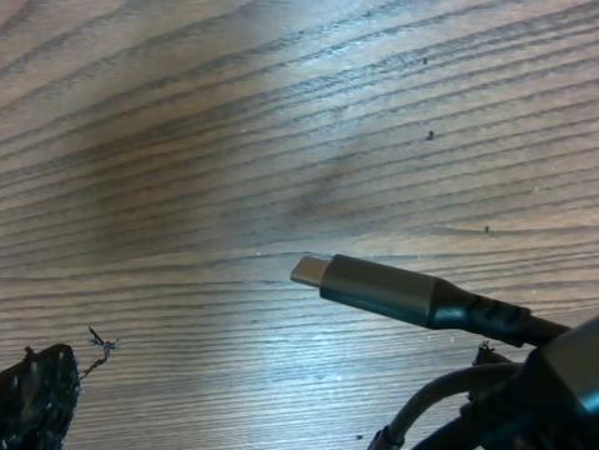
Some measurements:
Operator: Quick one: the spot at (216, 106) or the spot at (136, 331), which is farther out from the camera?
A) the spot at (136, 331) B) the spot at (216, 106)
Robot: A)
Operator: Between the spot at (106, 154) and the spot at (216, 106), what's the distance? Roughly is fine.
Robot: 2 inches
Operator: please estimate depth for the spot at (105, 50)
A) 10 inches B) 6 inches
Robot: B)
Operator: For this image, determine the depth of the spot at (101, 113).
A) 7 inches B) 2 inches C) 3 inches
Robot: A)
